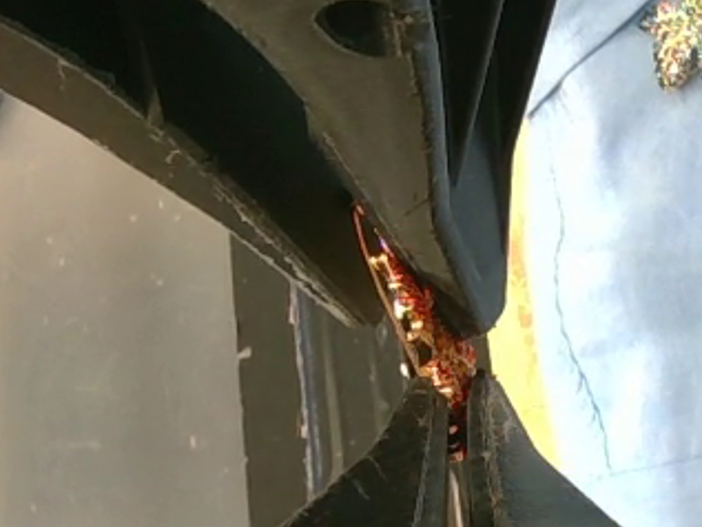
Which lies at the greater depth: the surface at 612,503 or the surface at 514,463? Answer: The surface at 612,503 is further away.
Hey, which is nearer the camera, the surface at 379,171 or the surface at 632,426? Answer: the surface at 379,171
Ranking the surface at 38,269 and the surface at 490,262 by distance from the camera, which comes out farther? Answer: That would be the surface at 38,269.
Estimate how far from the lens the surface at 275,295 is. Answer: Roughly 400 mm from the viewpoint.
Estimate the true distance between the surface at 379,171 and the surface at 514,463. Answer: About 38 mm.
